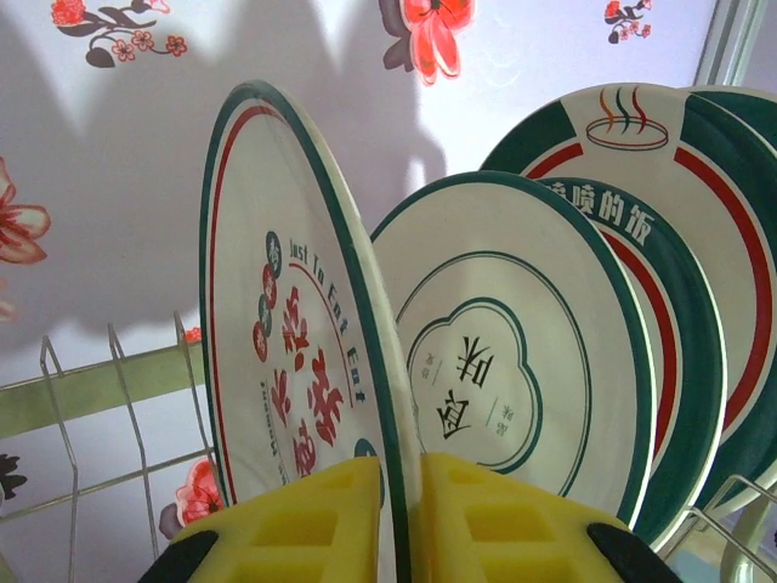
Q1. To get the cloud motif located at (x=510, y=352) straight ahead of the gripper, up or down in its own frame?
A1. down

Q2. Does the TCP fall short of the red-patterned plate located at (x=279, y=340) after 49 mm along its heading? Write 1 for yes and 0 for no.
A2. 1

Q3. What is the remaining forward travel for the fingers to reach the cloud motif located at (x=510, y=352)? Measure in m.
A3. 0.09 m

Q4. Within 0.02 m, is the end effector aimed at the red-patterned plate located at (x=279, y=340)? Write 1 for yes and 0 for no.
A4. 0

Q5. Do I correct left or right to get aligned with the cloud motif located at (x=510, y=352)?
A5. right

